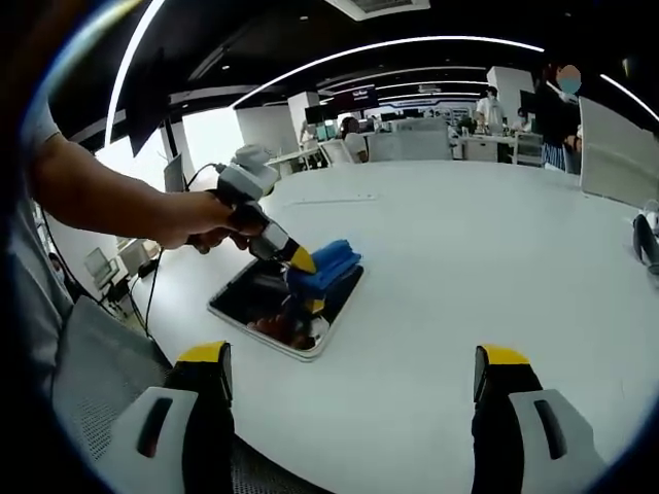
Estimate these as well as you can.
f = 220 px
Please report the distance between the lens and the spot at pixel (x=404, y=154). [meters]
1.11 meters.
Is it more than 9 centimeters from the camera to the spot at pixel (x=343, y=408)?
Yes.
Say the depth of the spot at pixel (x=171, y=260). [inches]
20 inches.
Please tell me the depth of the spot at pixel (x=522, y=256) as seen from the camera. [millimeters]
250 millimeters.
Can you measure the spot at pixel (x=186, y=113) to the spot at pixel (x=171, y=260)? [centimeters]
470 centimeters.
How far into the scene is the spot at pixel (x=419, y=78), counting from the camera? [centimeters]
400 centimeters.
